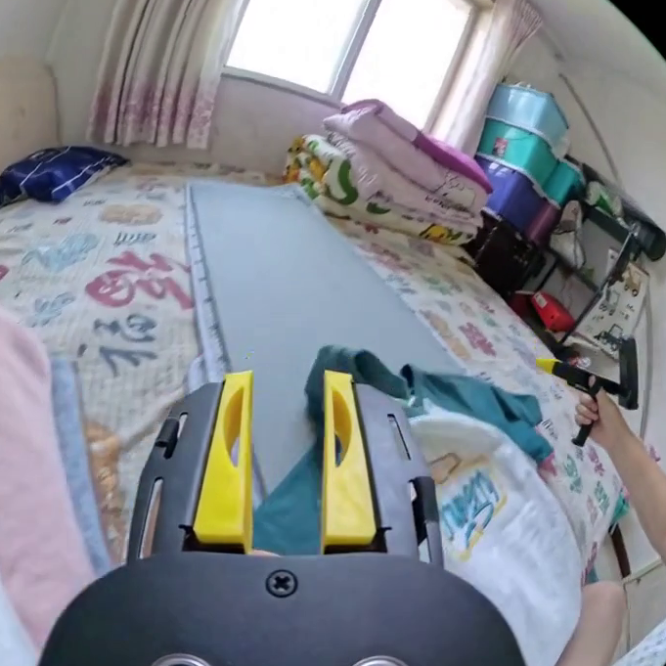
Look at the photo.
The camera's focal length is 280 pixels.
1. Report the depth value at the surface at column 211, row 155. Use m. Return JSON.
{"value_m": 1.44}
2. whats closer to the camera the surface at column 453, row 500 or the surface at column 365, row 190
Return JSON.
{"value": "surface at column 453, row 500"}
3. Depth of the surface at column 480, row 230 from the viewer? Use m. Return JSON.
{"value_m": 1.89}
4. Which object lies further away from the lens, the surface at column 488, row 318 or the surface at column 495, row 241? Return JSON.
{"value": "surface at column 495, row 241"}
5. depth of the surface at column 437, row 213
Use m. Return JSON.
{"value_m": 1.43}
